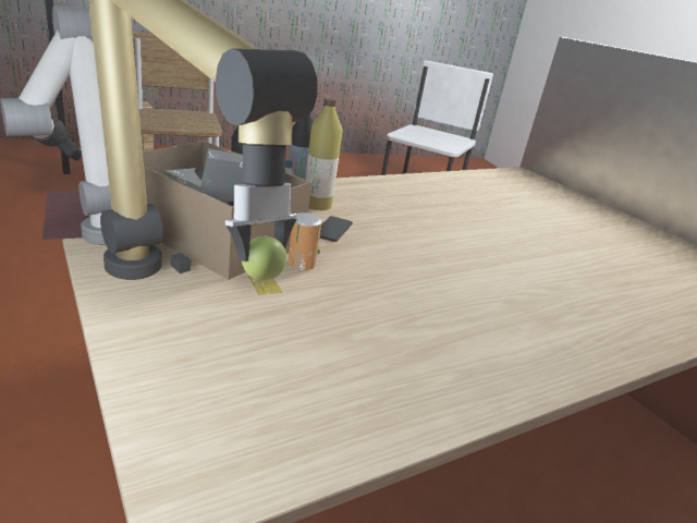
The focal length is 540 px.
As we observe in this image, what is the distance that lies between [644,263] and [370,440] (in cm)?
114.5

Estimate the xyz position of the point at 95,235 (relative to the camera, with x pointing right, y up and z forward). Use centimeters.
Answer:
(-57.4, 5.8, 119.0)

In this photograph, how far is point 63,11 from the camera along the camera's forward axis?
3.530ft

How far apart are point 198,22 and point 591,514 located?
157.1 centimetres

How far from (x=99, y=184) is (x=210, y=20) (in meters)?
0.585

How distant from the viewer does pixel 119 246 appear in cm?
105.6

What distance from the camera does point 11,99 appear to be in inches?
42.21

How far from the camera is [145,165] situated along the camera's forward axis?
1.314m

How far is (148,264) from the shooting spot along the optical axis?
110.2cm

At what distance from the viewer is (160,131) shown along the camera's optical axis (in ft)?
8.556

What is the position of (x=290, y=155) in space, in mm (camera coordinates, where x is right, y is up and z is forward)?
(-178, 323, 1624)

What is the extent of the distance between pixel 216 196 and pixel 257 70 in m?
0.597

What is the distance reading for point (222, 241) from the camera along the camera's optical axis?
1125mm

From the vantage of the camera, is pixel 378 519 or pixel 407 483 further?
pixel 407 483

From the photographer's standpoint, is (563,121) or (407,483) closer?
(407,483)

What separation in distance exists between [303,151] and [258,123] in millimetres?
956

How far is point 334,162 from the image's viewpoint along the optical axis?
1.526m

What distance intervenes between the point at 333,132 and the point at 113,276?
2.302ft

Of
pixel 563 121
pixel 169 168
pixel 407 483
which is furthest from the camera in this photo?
pixel 563 121

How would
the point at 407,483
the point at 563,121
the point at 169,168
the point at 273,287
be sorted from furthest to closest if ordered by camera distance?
the point at 563,121, the point at 407,483, the point at 169,168, the point at 273,287

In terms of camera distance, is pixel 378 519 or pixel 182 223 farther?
pixel 378 519

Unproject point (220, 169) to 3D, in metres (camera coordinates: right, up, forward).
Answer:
(-0.280, 0.201, 1.159)

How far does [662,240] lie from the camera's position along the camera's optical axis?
176.5 centimetres
